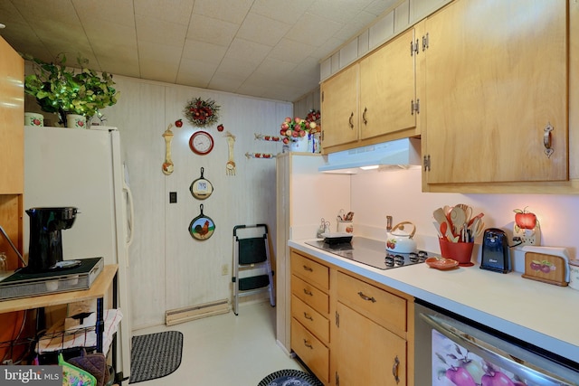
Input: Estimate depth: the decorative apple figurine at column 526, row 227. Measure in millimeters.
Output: Around 1441 mm.
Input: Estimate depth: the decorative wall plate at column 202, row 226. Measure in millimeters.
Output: Around 2740 mm.
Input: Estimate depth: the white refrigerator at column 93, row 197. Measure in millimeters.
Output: Around 1753 mm.
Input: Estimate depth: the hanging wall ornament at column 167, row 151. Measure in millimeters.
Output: Around 2602 mm.
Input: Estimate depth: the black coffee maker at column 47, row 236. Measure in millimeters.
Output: Around 1495 mm.
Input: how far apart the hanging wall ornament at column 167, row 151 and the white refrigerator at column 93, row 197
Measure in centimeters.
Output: I get 92.7 cm.
